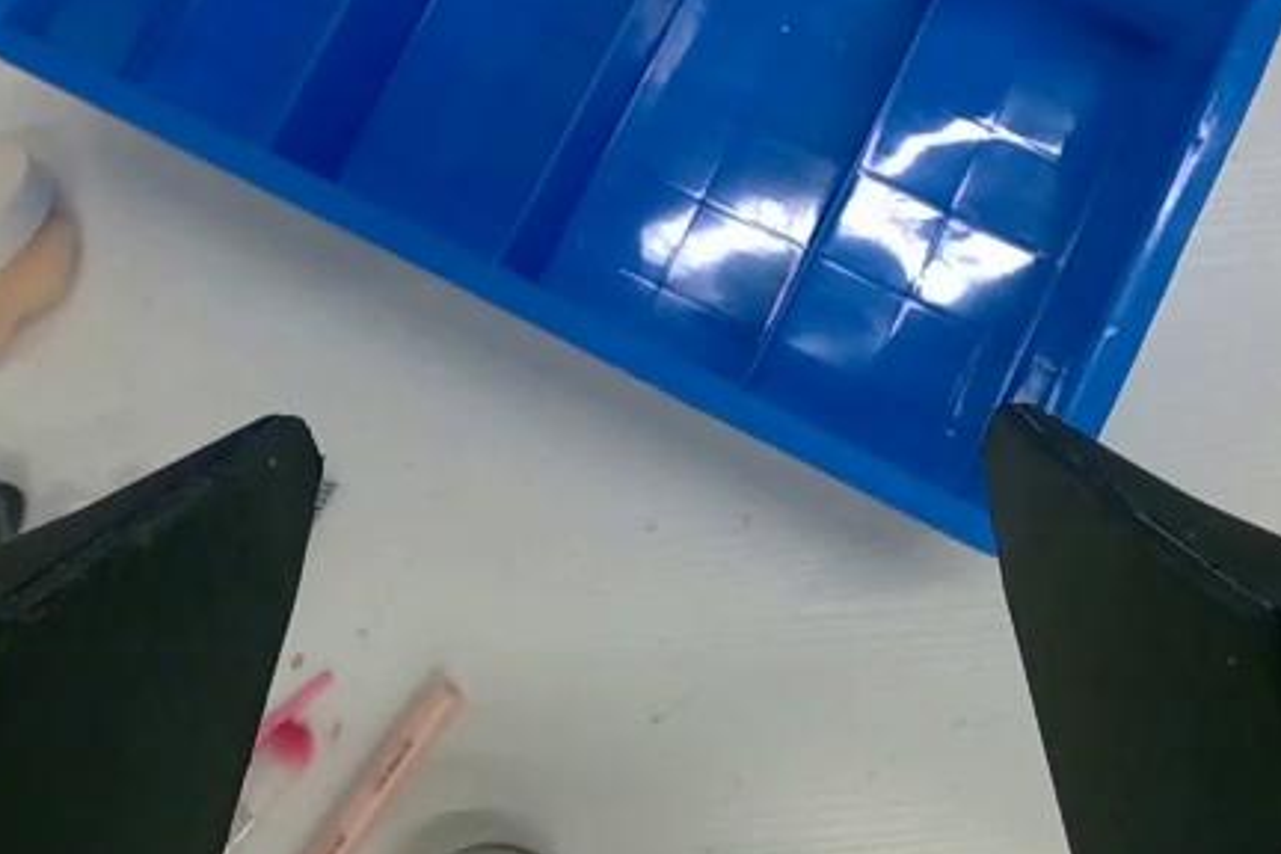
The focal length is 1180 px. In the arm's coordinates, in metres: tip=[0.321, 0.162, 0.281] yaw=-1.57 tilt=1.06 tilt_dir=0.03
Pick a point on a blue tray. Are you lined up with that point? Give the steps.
Blue tray: pixel (796, 72)
Where the gripper would land if lowered vertically: (718, 473)
Offset right in the picture ≈ 0.029 m
Offset up in the picture ≈ 0.138 m
Picture right, in the arm's axes = (cos(yaw), sin(yaw)) = (cos(-1.57), sin(-1.57)) = (0.001, -1.000)
Picture up, in the arm's axes = (-sin(yaw), cos(yaw)) = (1.000, 0.001)
Move = offset right × picture right + offset up × picture up = 0.029 × (0.001, -1.000) + 0.138 × (1.000, 0.001) = (0.138, -0.029) m
Target = tip + move = (0.321, 0.162) + (0.138, -0.029) = (0.459, 0.133) m
Length of the move = √(0.138² + (-0.029)²) = 0.141 m
Lined up (within 0.02 m)? 0.141 ≥ 0.02, so no
